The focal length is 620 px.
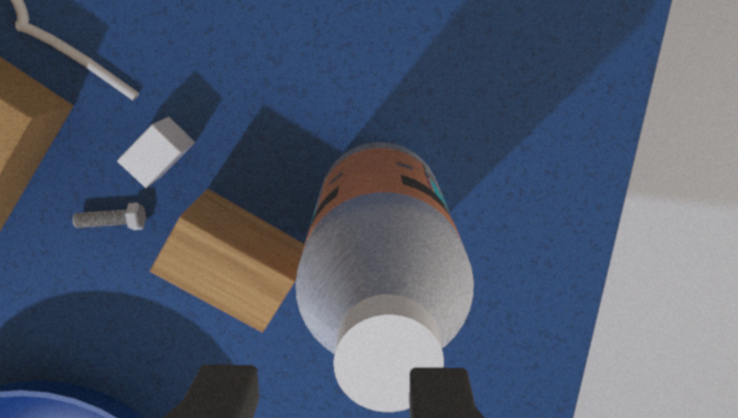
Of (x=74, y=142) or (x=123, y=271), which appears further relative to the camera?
(x=123, y=271)

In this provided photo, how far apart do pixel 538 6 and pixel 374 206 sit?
15.3 cm

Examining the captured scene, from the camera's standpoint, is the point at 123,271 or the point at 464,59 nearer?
the point at 464,59

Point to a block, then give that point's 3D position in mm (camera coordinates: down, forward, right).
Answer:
(230,259), at (23, 280, -63)

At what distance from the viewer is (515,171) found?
31.8cm

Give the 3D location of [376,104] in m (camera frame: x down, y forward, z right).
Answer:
(-0.052, 0.309, 0.004)

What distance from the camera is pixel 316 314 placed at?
0.201 metres

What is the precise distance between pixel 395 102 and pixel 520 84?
2.45 inches

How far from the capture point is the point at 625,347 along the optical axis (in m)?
1.087

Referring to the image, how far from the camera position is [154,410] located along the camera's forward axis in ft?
1.181

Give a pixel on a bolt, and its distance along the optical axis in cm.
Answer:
(113, 218), 31.6 cm

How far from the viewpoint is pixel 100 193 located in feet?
1.057

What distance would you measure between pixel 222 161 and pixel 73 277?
107 mm

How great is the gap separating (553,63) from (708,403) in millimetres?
1063

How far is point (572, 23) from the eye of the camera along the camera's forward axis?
11.70 inches

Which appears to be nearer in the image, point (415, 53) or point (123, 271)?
point (415, 53)

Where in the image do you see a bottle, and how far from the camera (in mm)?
[383,273], 186 mm

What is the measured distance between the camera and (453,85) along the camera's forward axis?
306mm

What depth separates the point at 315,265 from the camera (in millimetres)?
203

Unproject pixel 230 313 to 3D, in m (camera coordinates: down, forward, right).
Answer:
(0.049, 0.288, -0.065)
